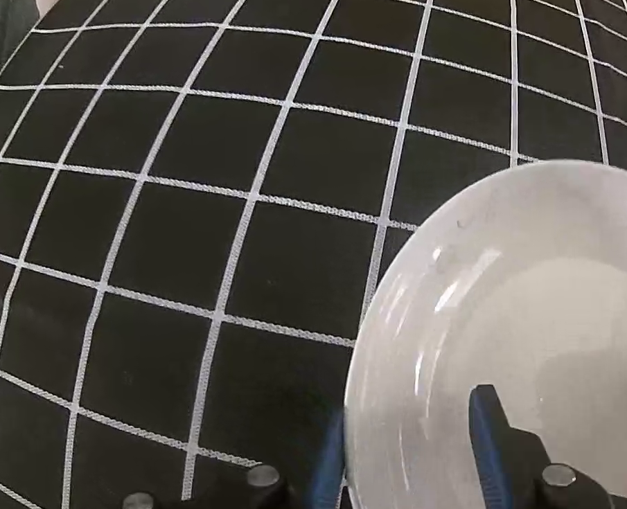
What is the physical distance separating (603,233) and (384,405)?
0.103 m

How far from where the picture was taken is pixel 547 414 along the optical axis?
4.79 inches

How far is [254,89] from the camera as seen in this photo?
182mm

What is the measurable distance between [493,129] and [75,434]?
0.216 metres

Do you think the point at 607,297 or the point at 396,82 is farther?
the point at 396,82

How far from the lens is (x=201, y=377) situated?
13.9 centimetres

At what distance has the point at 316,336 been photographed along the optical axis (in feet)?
0.471

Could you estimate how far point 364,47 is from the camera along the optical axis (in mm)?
192

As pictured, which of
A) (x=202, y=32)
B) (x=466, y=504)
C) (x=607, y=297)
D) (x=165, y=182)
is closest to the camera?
(x=466, y=504)

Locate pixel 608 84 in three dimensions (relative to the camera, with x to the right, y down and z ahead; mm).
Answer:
(165, -105, 189)

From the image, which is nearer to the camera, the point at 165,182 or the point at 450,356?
the point at 450,356

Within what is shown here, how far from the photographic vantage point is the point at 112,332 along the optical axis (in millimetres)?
145

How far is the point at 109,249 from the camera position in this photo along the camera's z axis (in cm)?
15.7

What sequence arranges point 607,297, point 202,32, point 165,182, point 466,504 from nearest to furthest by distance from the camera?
1. point 466,504
2. point 607,297
3. point 165,182
4. point 202,32

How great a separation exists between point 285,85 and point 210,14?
0.075 metres

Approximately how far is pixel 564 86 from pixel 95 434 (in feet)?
0.886

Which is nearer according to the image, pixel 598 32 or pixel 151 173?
pixel 151 173

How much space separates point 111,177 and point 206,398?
10.1cm

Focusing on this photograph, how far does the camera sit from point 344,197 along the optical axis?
16.2cm

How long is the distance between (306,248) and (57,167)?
0.420ft

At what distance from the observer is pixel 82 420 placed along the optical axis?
13.4 cm

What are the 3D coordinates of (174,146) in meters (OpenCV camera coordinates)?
(-0.061, -0.046, 0.173)

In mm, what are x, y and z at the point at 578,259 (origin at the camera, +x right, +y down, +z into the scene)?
(96, 1, 133)
